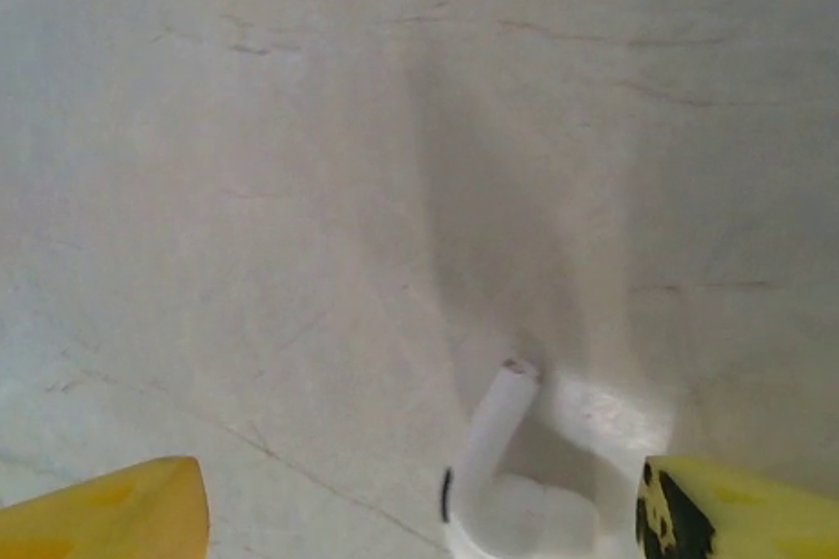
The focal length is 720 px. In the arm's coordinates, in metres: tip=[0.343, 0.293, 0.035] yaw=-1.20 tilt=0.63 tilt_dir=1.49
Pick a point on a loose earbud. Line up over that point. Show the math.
Loose earbud: at (513, 523)
Going straight down, the gripper lands at: (460, 459)
Gap right in the picture ≈ 0.008 m
Gap up in the picture ≈ -0.007 m
Picture right, in the arm's axes = (cos(yaw), sin(yaw)) = (cos(-1.20), sin(-1.20)) = (0.362, -0.932)
Picture up, in the arm's axes = (-sin(yaw), cos(yaw)) = (0.932, 0.362)
Move = gap right * picture right + gap up * picture up = 0.008 * (0.362, -0.932) + (-0.007) * (0.932, 0.362) = (-0.004, -0.010) m
Target = tip + move = (0.343, 0.293) + (-0.004, -0.010) = (0.339, 0.283) m
Length of the move = sqrt((-0.004)^2 + (-0.010)^2) = 0.011 m
Lined up already (within 0.02 m)? 0.011 < 0.02, so yes
